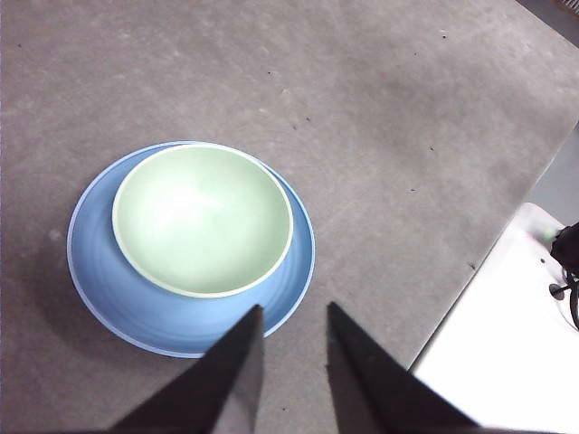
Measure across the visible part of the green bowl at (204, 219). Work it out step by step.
Real size ≈ 14.6 cm
Opposite edges: (112, 220), (292, 220)
Size in pixels = 292 − 112 = 180 px
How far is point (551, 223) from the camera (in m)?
0.520
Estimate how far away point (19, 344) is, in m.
0.294
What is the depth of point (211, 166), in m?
0.385
